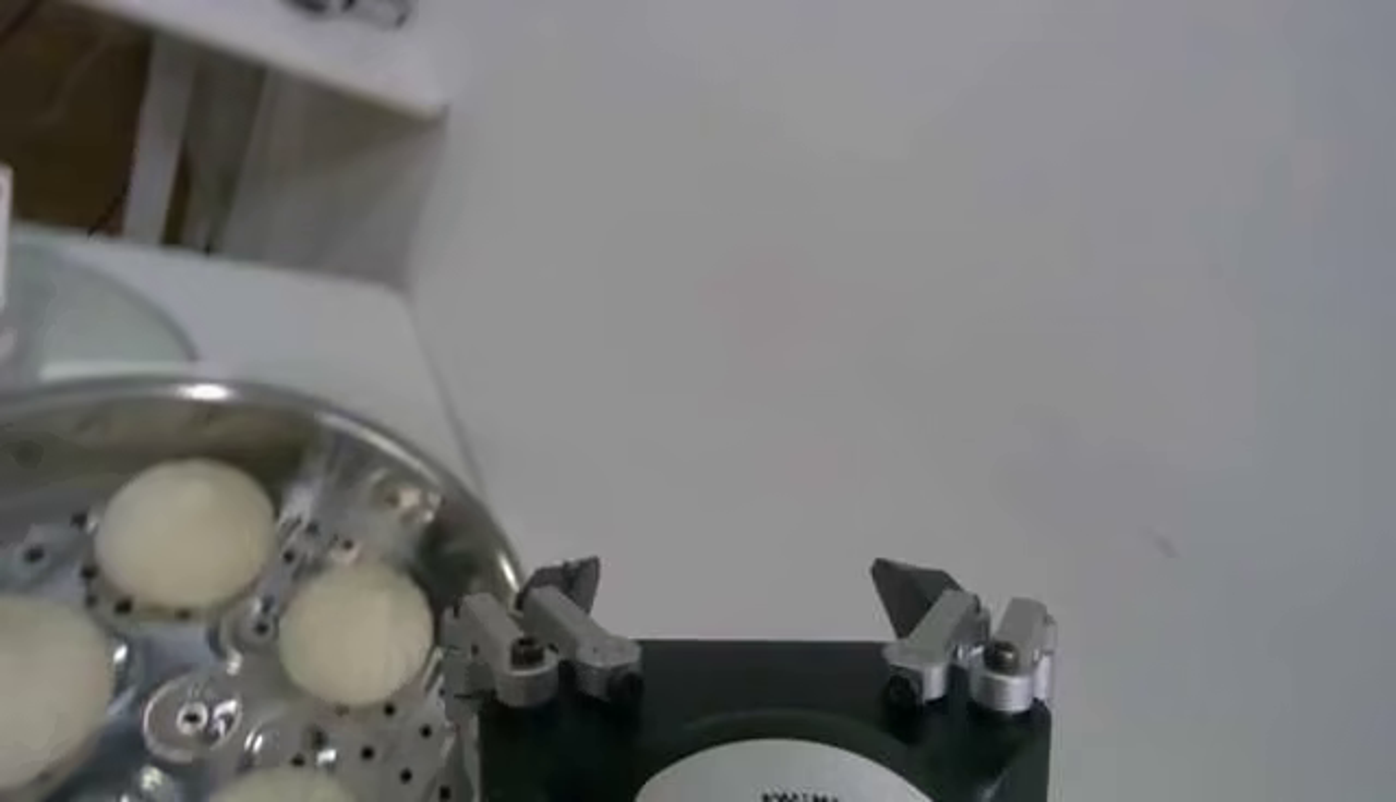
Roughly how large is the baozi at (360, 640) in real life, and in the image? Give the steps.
Real size ≈ 7.3 cm
Edges: (312, 580), (398, 687)
Size in pixels = √((398 − 312)² + (687 − 580)²) = 137 px
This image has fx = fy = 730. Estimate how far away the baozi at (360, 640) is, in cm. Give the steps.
Depth = focal length × real size ÷ size in pixels = 730 × 7.3 ÷ 137 = 38.9 cm
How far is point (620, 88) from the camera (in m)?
0.57
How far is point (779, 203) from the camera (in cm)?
44.5
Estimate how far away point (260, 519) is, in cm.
37.6
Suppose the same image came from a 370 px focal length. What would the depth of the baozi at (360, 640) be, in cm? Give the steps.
Depth = focal length × real size ÷ size in pixels = 370 × 7.3 ÷ 137 = 19.7 cm
